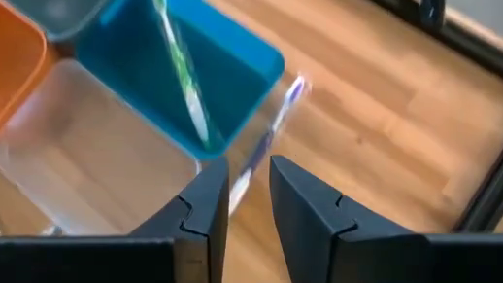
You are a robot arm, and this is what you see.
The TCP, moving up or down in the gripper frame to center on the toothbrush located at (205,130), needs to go 8.3 centimetres down.
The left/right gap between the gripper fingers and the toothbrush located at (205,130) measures 3.1 centimetres left.
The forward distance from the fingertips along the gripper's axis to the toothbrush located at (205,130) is 21.9 centimetres.
